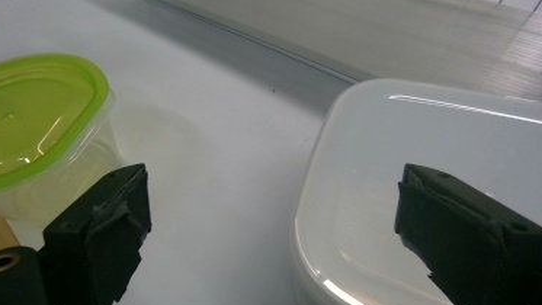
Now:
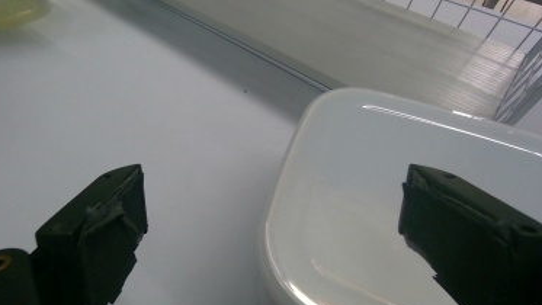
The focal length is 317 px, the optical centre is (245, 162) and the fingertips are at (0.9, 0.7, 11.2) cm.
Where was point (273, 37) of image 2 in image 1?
[300, 34]
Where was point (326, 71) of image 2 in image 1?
[354, 64]
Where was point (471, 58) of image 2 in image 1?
[516, 35]
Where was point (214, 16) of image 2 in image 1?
[240, 20]
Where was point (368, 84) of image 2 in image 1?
[399, 74]
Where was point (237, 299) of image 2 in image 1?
[271, 291]
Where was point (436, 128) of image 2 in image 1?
[475, 114]
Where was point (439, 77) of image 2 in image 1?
[479, 59]
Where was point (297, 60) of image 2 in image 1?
[324, 55]
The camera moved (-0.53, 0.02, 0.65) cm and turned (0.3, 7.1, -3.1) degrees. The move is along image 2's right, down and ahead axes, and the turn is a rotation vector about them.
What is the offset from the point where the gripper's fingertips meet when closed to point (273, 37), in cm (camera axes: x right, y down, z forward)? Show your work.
Same point in image 1: (300, 34)
Lens distortion: small
Corrected for the turn = (300, 34) rotated by (-0.3, -7.1, 3.1) degrees = (267, 40)
Disparity in x = 267 - 273 = -6 px, too small to triangulate
Estimated depth: about 27.0 cm
Right of the camera = (x - centre x) * depth / focal length = (273 - 245) * 27.0 / 317 = 2.4 cm
Down from the camera = (y - centre y) * depth / focal length = (37 - 162) * 27.0 / 317 = -10.6 cm
From the fingertips = (right, down, depth) - fingertips = (2.4, -10.6, 27.0) - (0.9, 0.7, 11.2) = (1.5, -11.3, 15.8) cm
Would the fingertips close on that exact spot? no
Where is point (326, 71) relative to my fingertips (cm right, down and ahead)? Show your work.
Same point in image 1: (354, 64)
Lens distortion: small, but the point shifts too little to triangulate reliably
Estimated depth: about 24.2 cm
Right of the camera = (x - centre x) * depth / focal length = (326 - 245) * 24.2 / 317 = 6.2 cm
Down from the camera = (y - centre y) * depth / focal length = (71 - 162) * 24.2 / 317 = -6.9 cm
From the fingertips = (right, down, depth) - fingertips = (6.2, -6.9, 24.2) - (0.9, 0.7, 11.2) = (5.3, -7.6, 13.0) cm
Would the fingertips close on that exact spot? no
